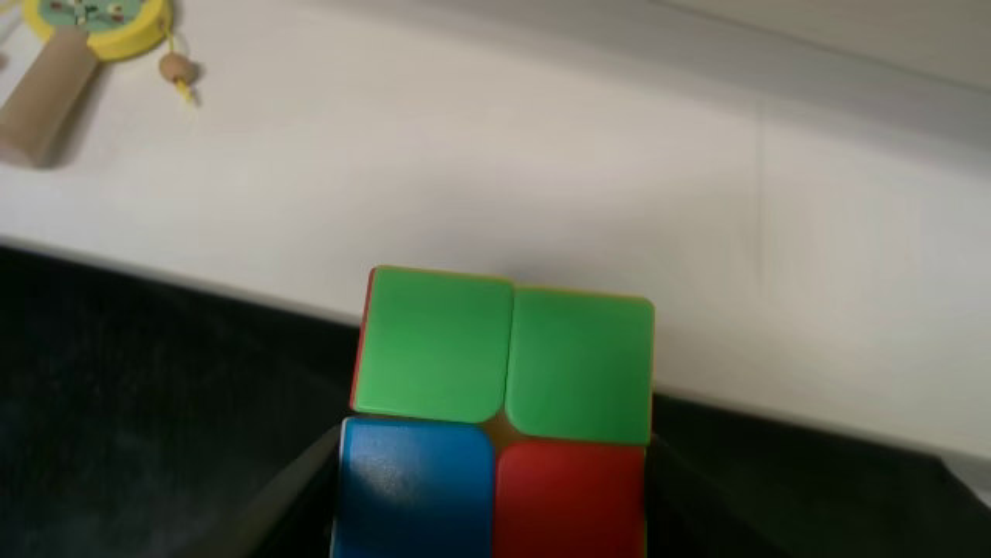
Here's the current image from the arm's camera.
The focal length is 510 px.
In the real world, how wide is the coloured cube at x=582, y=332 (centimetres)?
Maybe 2.5 centimetres.

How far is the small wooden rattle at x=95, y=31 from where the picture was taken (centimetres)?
It's 19.9 centimetres away.

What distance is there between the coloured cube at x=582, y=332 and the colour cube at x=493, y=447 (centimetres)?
They're about 2.6 centimetres apart.

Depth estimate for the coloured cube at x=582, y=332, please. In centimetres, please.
Depth: 9.2 centimetres.

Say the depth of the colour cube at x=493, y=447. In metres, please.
About 0.088 metres from the camera.

